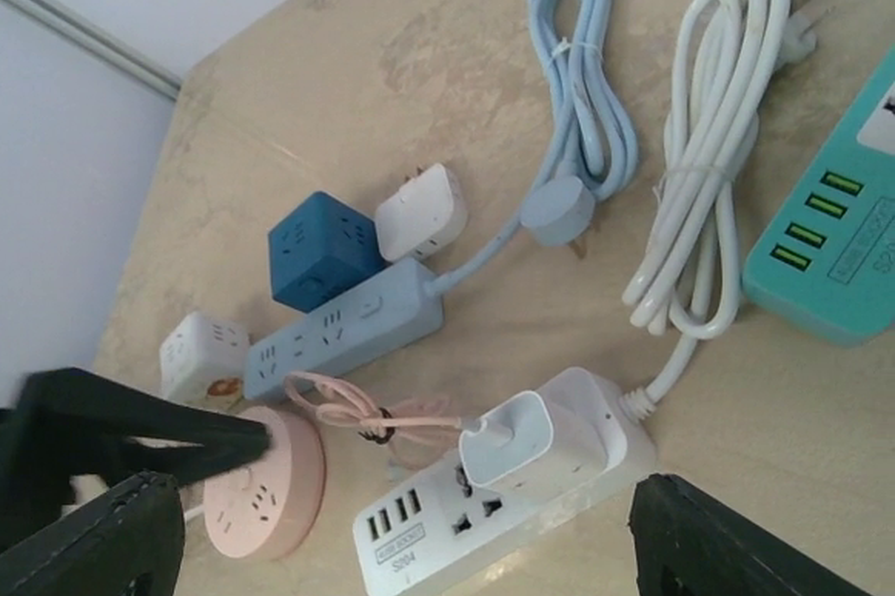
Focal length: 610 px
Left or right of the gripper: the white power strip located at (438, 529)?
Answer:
right
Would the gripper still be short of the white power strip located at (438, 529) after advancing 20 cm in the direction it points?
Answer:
no
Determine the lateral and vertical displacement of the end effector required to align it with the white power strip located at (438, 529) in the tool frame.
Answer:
right 1.5 cm, down 15.6 cm
